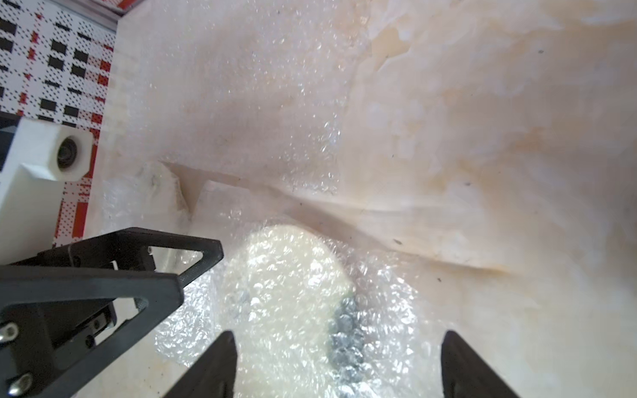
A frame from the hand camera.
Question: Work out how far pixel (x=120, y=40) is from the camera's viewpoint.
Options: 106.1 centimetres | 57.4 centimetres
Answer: 57.4 centimetres

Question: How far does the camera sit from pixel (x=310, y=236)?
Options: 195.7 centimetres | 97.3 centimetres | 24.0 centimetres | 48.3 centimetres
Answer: 24.0 centimetres

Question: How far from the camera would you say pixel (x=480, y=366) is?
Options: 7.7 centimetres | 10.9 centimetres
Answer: 7.7 centimetres

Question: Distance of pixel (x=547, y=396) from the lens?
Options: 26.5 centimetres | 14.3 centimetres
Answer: 14.3 centimetres

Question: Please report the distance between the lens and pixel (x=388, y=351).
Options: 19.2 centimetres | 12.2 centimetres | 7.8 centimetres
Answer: 19.2 centimetres

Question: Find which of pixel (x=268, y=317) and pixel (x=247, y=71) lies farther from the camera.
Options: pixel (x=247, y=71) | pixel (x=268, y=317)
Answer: pixel (x=247, y=71)

